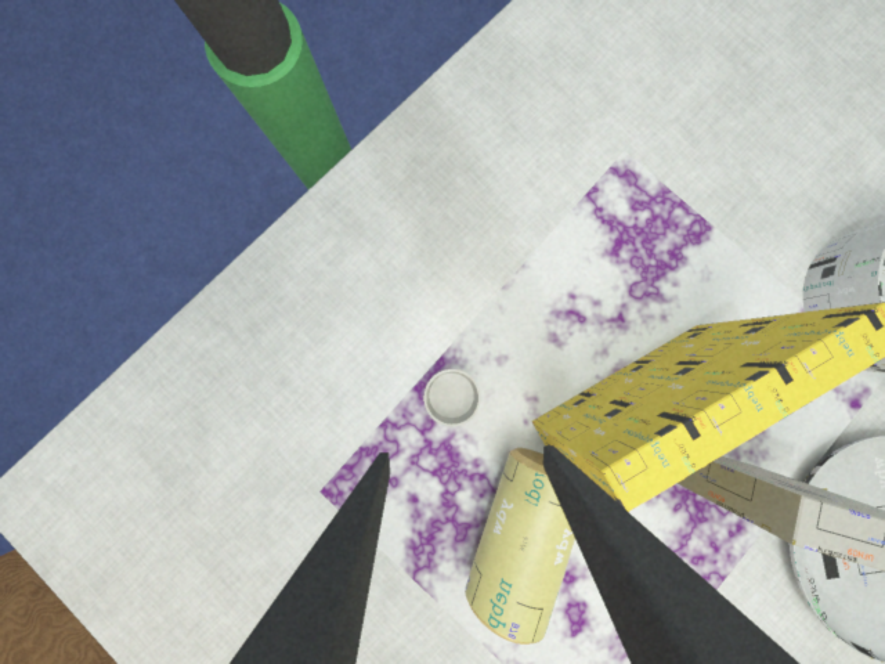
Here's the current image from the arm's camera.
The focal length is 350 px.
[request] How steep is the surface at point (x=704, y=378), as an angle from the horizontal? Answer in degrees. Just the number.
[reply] 90
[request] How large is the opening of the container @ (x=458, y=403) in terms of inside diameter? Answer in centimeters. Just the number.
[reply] 4.4
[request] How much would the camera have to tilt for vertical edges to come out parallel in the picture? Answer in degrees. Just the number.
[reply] 86
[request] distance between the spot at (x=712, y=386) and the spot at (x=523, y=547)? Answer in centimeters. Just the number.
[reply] 16.4
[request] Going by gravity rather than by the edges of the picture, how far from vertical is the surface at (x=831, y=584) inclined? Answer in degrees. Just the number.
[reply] 90
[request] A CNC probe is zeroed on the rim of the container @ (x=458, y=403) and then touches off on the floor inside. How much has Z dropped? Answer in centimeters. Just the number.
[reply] 1.8
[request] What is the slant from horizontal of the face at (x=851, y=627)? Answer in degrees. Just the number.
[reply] 23
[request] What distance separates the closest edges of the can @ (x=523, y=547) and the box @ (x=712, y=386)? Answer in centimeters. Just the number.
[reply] 0.7
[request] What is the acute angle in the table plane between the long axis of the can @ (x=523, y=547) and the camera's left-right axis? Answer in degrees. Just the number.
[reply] 71
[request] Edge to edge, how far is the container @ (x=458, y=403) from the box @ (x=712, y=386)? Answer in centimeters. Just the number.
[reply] 5.2
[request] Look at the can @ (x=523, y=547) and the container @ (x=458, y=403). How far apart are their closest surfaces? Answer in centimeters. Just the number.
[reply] 4.1
